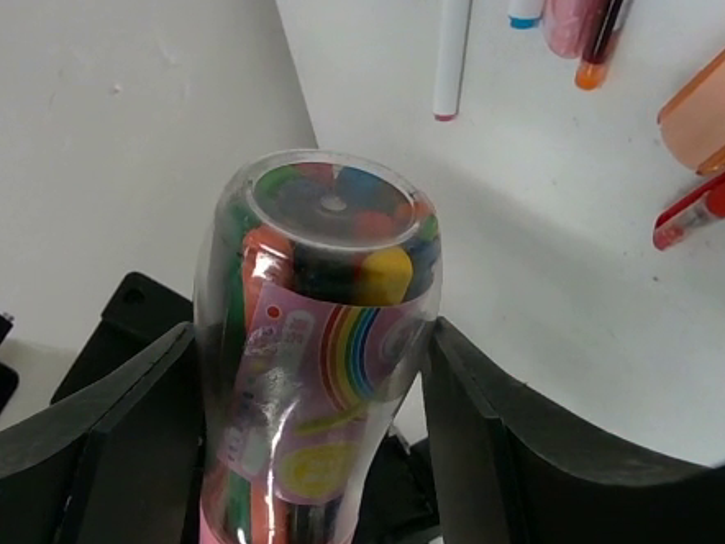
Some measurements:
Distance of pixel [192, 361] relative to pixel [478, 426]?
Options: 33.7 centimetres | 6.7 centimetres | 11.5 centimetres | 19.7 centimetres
6.7 centimetres
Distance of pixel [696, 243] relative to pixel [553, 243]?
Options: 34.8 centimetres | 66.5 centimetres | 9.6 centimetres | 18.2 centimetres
9.6 centimetres
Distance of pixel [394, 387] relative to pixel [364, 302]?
1.9 centimetres
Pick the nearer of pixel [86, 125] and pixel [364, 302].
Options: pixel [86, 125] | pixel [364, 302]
pixel [364, 302]
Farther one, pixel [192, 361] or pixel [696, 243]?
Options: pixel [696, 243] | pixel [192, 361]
pixel [696, 243]
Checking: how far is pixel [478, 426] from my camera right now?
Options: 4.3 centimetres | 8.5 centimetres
8.5 centimetres
